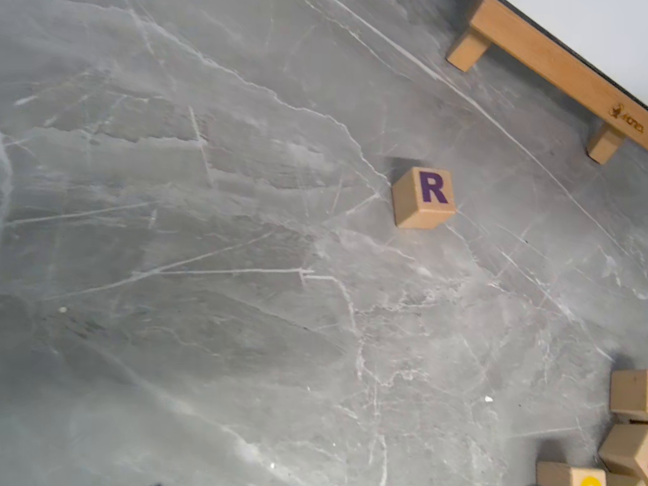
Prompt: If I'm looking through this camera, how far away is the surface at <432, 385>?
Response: 10.3 inches

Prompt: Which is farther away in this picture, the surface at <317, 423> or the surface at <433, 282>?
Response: the surface at <433, 282>

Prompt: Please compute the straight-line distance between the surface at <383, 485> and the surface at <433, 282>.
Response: 4.9 inches

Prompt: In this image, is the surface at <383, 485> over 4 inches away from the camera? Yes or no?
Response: yes

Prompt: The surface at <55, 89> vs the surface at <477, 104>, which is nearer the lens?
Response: the surface at <55, 89>

